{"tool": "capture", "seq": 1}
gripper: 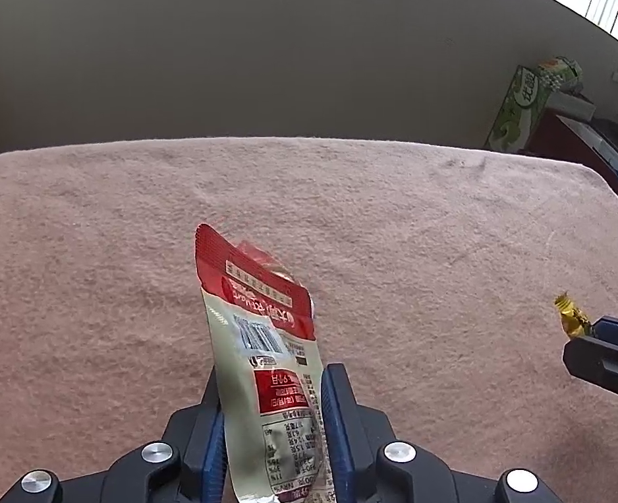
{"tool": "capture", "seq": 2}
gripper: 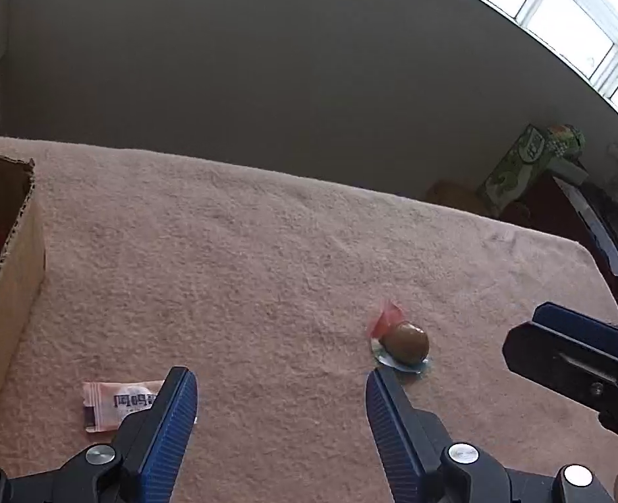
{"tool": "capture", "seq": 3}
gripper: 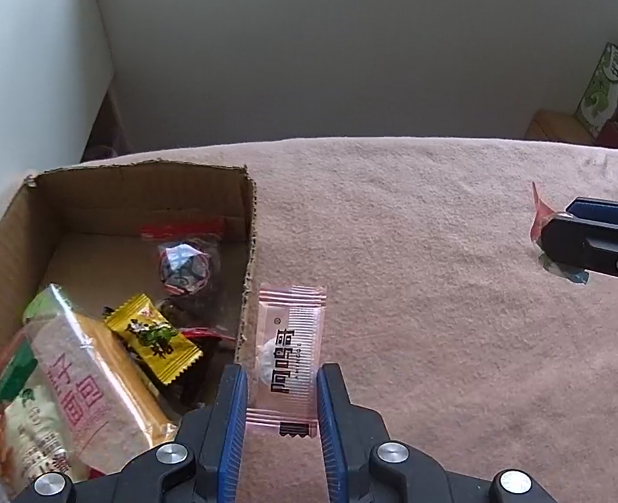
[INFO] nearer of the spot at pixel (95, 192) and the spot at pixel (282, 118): spot at pixel (95, 192)
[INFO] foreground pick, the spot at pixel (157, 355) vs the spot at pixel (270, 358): spot at pixel (270, 358)
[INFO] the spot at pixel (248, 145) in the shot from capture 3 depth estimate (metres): 0.331
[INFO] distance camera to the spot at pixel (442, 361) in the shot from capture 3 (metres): 0.231
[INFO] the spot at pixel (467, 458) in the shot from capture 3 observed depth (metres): 0.196
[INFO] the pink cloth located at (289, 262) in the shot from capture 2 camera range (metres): 0.239
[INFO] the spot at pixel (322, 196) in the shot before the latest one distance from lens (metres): 0.294
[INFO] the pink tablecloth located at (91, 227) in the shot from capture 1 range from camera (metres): 0.184
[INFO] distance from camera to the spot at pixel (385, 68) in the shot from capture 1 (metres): 0.702
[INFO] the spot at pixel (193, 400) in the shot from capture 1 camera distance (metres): 0.136
